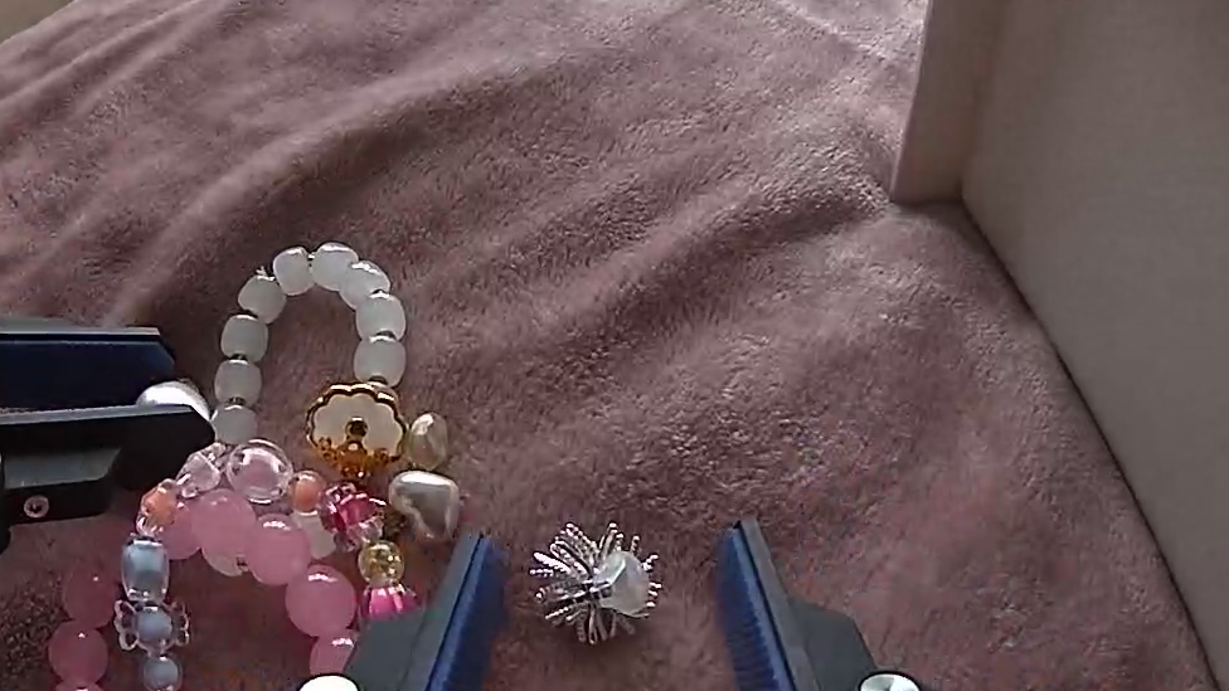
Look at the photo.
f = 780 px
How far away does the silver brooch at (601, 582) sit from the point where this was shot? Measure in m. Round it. 0.12
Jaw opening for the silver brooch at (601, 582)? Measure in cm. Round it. 2
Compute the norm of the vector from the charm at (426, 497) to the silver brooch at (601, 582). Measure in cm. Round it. 3
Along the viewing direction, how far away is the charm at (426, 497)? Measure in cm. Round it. 13
